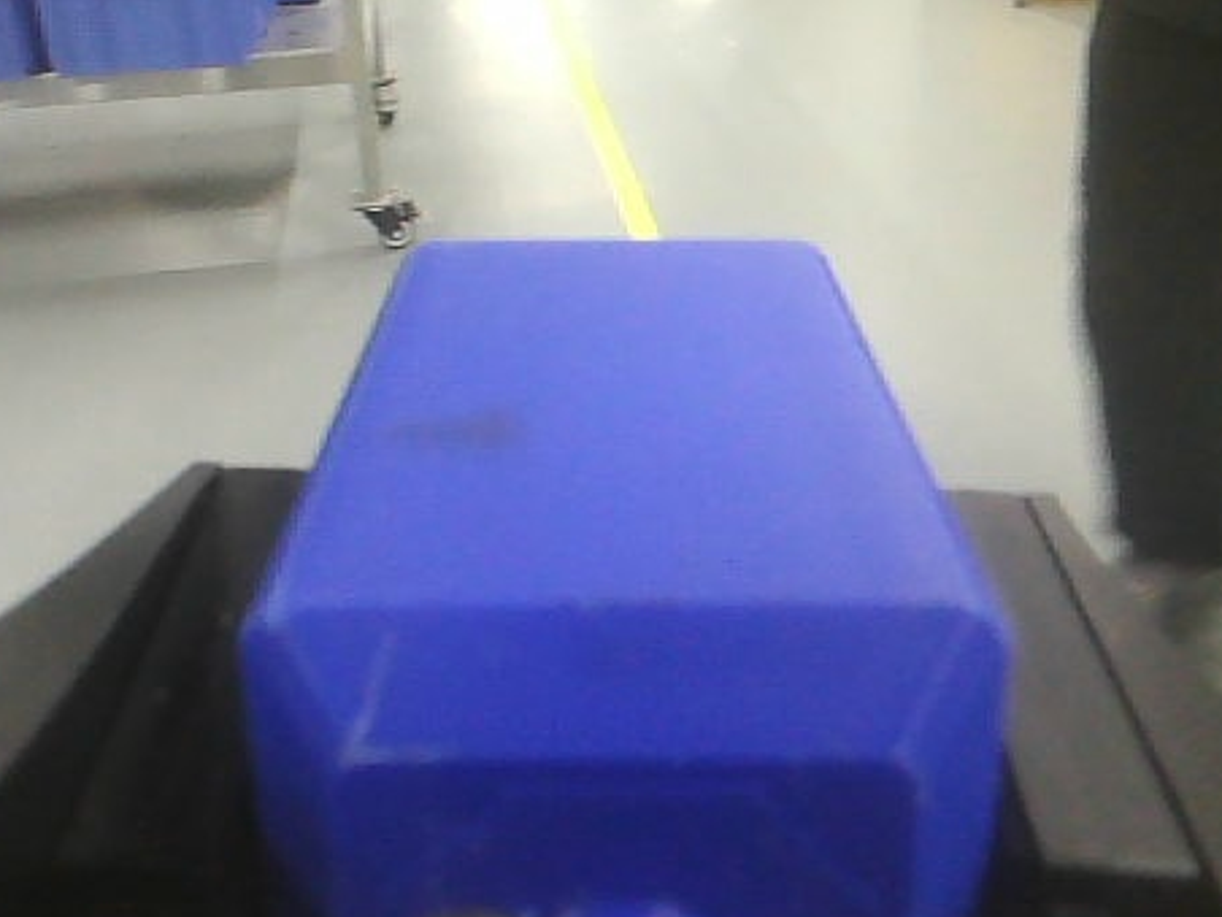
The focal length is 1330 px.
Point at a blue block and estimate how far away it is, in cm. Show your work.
Position in the image: (628, 623)
Edges: (250, 616), (1001, 616)
Size in the image = 1001 − 250 = 751 px
Real size ≈ 4.1 cm
Distance from the camera = focal length × real size ÷ size in the image = 1330 × 4.1 ÷ 751 = 7.3 cm
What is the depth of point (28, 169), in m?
2.90
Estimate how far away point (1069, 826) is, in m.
0.07
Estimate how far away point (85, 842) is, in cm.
7.4
